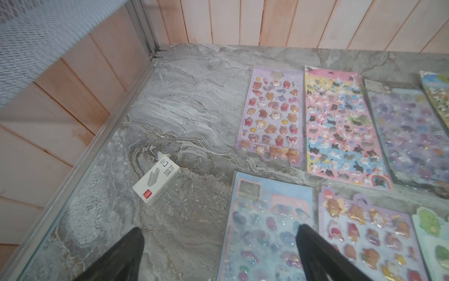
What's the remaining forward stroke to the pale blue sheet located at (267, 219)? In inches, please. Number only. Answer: 2.4
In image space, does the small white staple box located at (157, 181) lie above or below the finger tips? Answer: above
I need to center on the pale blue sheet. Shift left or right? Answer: right
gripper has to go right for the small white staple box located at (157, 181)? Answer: no
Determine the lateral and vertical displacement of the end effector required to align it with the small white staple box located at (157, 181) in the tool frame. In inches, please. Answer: left by 3.2 / down by 1.7
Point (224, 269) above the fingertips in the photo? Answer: no
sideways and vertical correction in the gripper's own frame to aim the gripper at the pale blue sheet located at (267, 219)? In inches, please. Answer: right by 2.1 / down by 2.6
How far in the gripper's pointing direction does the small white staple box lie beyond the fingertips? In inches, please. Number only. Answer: 3.8
